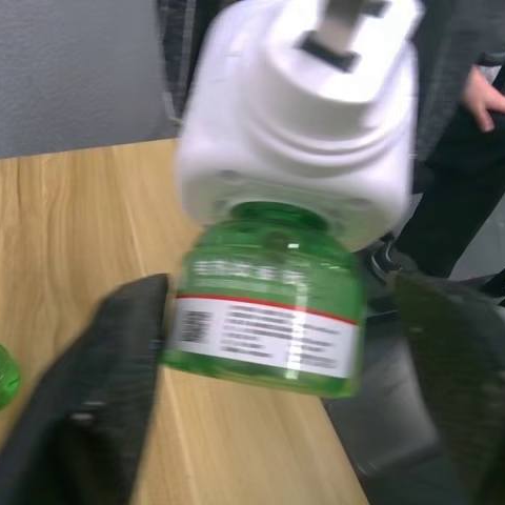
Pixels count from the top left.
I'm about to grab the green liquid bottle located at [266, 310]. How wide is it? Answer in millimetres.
37 mm.
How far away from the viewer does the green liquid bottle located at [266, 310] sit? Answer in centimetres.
7.4 cm.
